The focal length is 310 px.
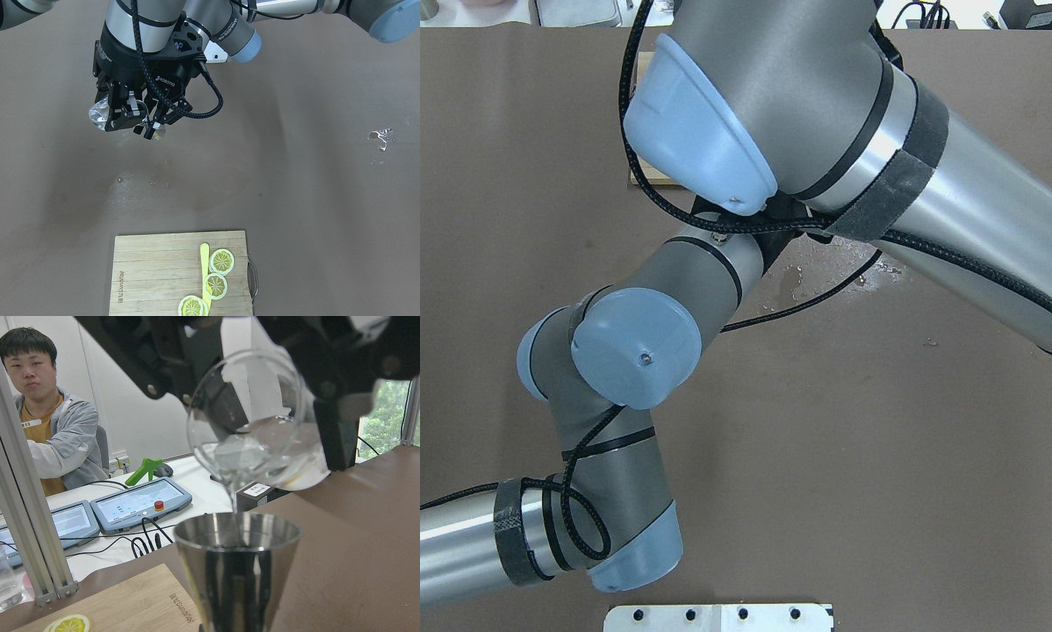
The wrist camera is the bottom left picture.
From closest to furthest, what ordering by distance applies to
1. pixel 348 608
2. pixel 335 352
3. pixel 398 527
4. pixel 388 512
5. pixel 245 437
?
pixel 335 352, pixel 245 437, pixel 348 608, pixel 398 527, pixel 388 512

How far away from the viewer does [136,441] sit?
2666mm

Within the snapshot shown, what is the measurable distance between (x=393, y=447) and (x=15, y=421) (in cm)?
116.7

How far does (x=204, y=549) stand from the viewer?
0.098 meters

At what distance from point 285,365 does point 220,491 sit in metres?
1.007

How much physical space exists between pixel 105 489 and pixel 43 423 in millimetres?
360

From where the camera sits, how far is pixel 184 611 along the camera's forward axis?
1.623ft

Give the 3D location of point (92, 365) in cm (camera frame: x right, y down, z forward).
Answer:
(-87.8, -82.5, 227.8)

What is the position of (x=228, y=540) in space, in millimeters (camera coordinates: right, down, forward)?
(8, 28, 133)

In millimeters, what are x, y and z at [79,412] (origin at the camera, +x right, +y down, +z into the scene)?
(-523, -253, 1223)

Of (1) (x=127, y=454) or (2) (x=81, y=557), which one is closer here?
(2) (x=81, y=557)

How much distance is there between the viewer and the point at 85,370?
2269 mm

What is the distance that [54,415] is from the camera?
119.1 cm

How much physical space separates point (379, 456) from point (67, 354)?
2102 millimetres

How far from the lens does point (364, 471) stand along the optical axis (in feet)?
3.117

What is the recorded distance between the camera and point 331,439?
0.130m

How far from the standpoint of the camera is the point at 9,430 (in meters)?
0.430

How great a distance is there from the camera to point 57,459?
3.643 ft

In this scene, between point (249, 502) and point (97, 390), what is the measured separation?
1.885m

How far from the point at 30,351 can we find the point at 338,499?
1.078 meters

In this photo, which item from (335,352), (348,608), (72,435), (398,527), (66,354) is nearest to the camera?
(335,352)

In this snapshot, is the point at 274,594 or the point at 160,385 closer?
the point at 274,594
